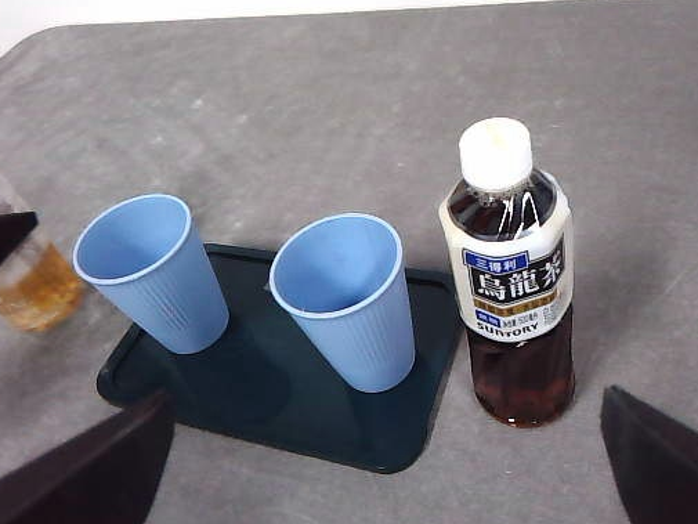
The tray located at [279, 414] is out of line with the gripper, and to fix that it must be moved in the image to the right.
The tray located at [279, 414] is placed, relative to the cups, to the right in this shot.
Vertical direction of the cups from the tray located at [279, 414] in the frame: up
